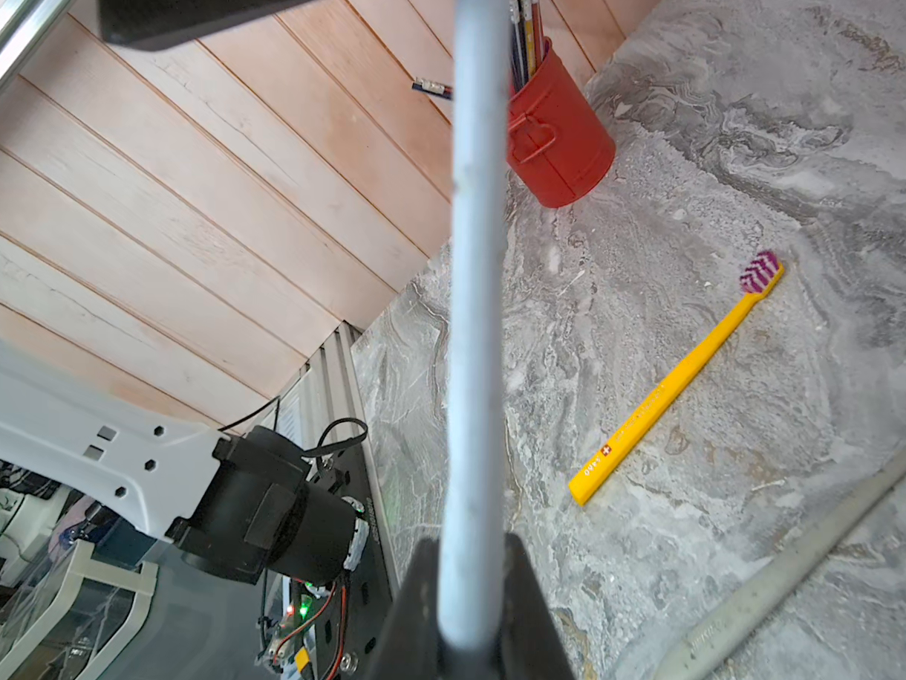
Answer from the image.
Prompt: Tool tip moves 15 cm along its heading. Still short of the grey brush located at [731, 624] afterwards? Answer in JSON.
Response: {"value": false}

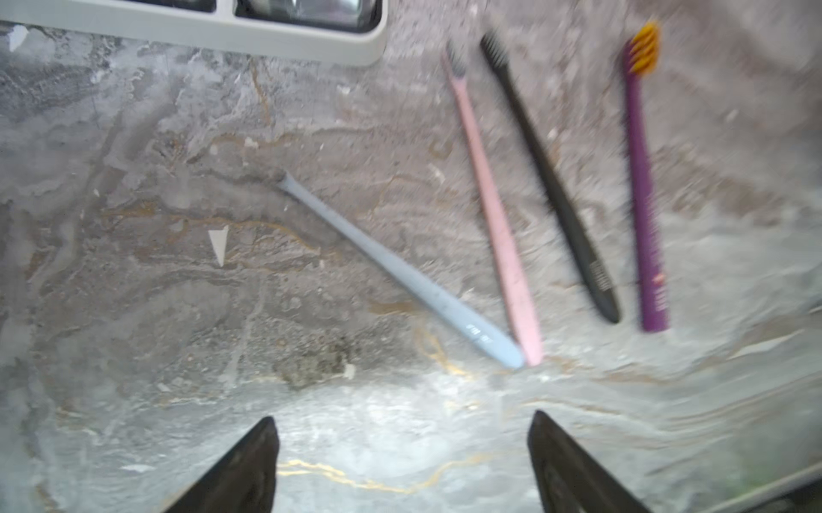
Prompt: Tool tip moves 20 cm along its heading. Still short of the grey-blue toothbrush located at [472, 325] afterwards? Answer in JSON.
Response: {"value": false}

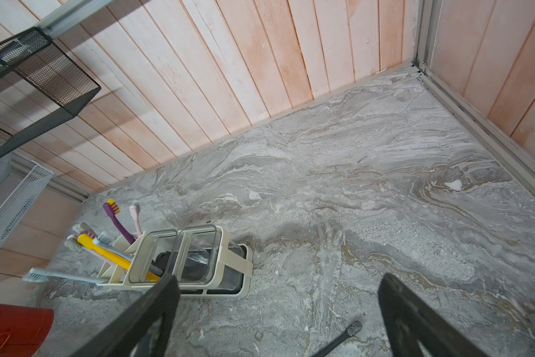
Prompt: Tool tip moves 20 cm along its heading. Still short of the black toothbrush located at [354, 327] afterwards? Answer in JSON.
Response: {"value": false}

